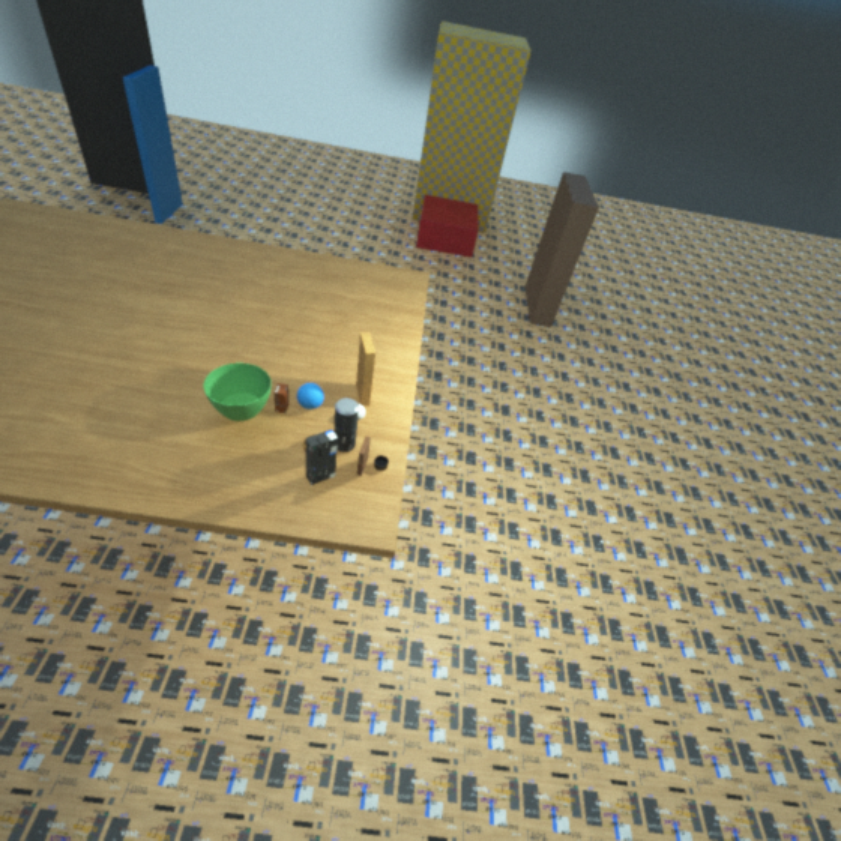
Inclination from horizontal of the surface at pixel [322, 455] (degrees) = 90 deg
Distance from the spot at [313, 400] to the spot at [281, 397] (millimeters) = 75 mm
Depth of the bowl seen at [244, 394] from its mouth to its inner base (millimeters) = 75 mm
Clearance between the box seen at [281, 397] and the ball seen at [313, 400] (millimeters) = 19 mm
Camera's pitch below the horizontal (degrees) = 45 deg
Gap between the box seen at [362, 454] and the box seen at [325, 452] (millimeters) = 48 mm
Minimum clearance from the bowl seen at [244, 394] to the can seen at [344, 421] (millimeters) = 174 mm
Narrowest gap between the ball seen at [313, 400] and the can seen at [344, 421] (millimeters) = 97 mm
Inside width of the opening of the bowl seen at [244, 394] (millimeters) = 147 mm
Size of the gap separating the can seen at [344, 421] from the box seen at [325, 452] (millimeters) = 50 mm
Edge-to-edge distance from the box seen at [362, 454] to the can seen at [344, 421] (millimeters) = 32 mm
